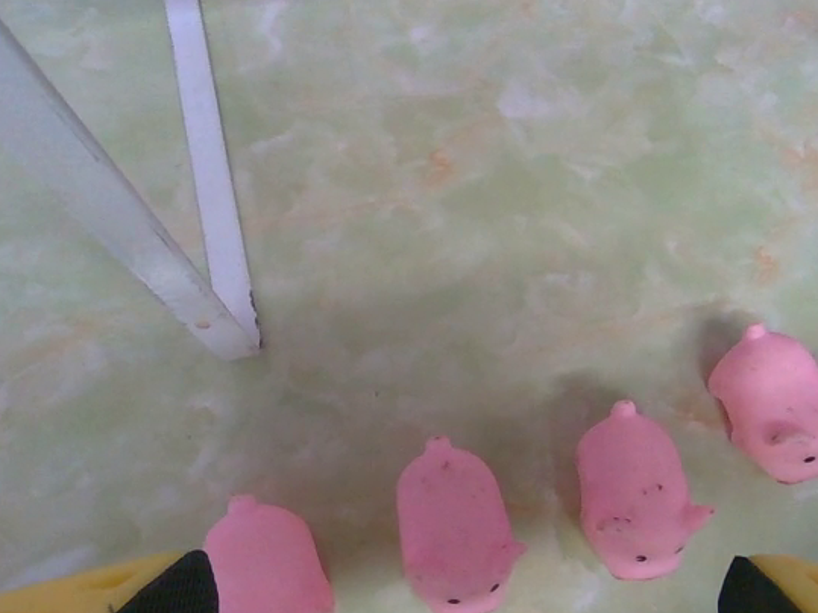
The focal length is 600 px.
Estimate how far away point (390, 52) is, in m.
0.223
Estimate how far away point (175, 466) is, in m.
0.176
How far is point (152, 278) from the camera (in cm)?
12.6
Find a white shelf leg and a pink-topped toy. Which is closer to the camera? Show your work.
White shelf leg: pixel (23, 113), depth ≈ 8.0 cm
Pink-topped toy: pixel (791, 424), depth ≈ 17.2 cm
Depths: 8.0 < 17.2
Closer to the camera: white shelf leg
